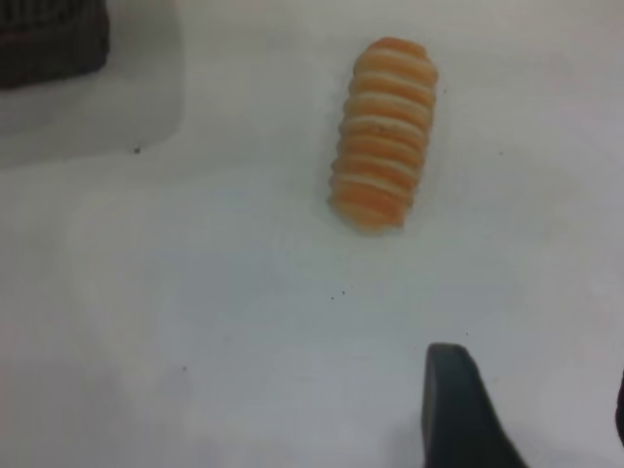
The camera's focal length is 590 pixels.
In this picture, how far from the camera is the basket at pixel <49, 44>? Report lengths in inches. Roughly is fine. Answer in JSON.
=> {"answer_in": 18}
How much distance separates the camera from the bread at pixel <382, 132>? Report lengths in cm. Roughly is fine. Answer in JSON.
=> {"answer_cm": 41}
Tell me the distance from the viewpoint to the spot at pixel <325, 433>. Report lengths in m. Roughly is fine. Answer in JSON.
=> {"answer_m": 0.39}
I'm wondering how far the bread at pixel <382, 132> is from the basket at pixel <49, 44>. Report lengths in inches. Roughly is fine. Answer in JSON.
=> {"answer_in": 10}
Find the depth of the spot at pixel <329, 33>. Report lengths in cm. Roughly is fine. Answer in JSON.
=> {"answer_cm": 49}
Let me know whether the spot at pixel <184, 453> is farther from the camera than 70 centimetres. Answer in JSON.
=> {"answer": false}
